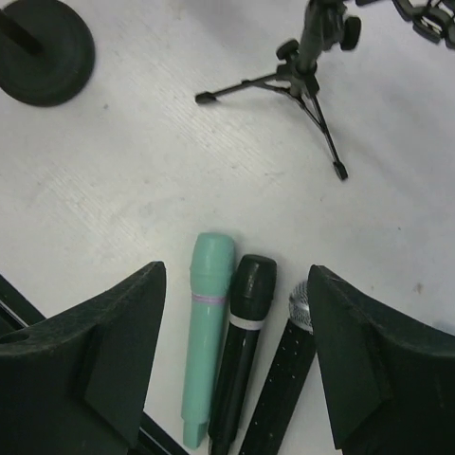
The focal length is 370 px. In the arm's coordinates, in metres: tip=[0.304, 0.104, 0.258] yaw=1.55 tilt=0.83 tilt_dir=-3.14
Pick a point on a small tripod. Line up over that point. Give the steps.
Small tripod: pixel (328, 28)
Where the gripper would land: (245, 233)
Error right in the picture ≈ 0.048 m
Error up in the picture ≈ 0.127 m
Picture right, in the arm's axes = (cos(yaw), sin(yaw)) = (cos(1.55), sin(1.55)) = (0.021, 1.000)
Picture up, in the arm's axes = (-sin(yaw), cos(yaw)) = (-1.000, 0.021)
Move = error right × picture right + error up × picture up = 0.048 × (0.021, 1.000) + 0.127 × (-1.000, 0.021) = (-0.126, 0.051) m
Goal = tip + move = (0.304, 0.104) + (-0.126, 0.051) = (0.178, 0.155) m
Distance to move = √((-0.126)² + 0.051²) = 0.136 m
Already lined up (within 0.02 m)? 0.136 ≥ 0.02, so no
